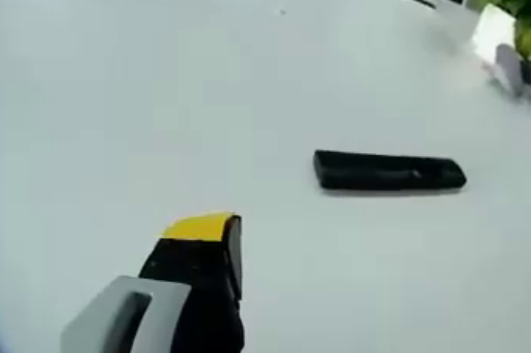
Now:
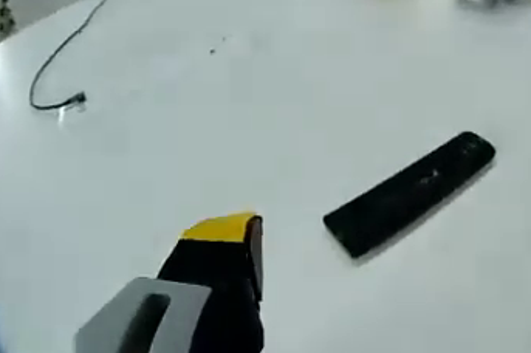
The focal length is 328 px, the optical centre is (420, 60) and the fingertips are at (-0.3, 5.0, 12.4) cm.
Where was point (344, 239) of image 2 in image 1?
[326, 173]
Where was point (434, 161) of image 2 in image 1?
[418, 165]
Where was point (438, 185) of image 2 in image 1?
[414, 180]
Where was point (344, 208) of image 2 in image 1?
[336, 153]
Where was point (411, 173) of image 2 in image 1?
[398, 161]
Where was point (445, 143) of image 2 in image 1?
[432, 157]
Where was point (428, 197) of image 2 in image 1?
[403, 182]
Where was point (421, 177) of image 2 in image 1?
[405, 169]
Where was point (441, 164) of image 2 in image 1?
[423, 170]
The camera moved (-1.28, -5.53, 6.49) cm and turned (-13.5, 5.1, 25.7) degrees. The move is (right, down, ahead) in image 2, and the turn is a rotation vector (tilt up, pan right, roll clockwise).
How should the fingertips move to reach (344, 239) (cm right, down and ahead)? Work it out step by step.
Same point in image 1: (326, 173)
Lens distortion: too large to triangulate
Depth: about 18.3 cm
Right of the camera: about -4.8 cm
Down from the camera: about 11.4 cm
Offset = (right, down, depth) - fingertips = (-4.8, 11.4, 18.3) - (-0.3, 5.0, 12.4) = (-4.5, 6.4, 5.9) cm
Between the fingers? no
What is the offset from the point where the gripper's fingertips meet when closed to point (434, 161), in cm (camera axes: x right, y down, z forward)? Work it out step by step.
Same point in image 1: (418, 165)
Lens distortion: small
With the camera's turn undone = (418, 165) rotated by (13.5, -5.1, -25.7) degrees = (417, 84)
Disparity in y = 84 - 161 = -77 px
Pixels from centre = 84 - 60 = 24 px
Depth = (focal length * move down - pixels from centre * move ahead) / disparity = (328 * (-5.53) - 24 * 6.49) / (-77) = (-1813.84 - 155.76) / (-77) = -1969.6 / (-77) = 25.6 cm
Right of the camera: about 1.1 cm
Down from the camera: about 8.2 cm
Offset = (right, down, depth) - fingertips = (1.1, 8.2, 25.6) - (-0.3, 5.0, 12.4) = (1.4, 3.2, 13.2) cm
Between the fingers? no
